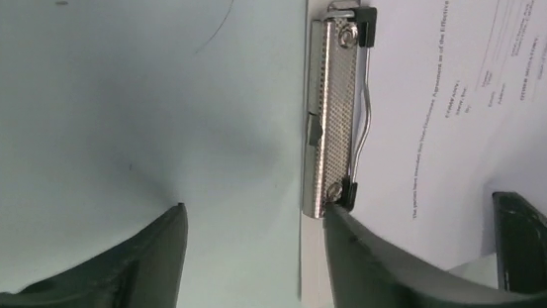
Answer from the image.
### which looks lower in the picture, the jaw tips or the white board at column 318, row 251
the white board at column 318, row 251

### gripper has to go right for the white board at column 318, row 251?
yes

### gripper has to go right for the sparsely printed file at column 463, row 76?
yes

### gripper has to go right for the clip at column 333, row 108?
yes

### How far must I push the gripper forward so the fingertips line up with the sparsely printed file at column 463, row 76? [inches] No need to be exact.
3in

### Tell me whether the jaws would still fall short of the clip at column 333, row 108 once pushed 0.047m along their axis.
no

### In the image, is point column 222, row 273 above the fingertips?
no

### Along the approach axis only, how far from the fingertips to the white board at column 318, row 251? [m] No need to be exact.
0.01m

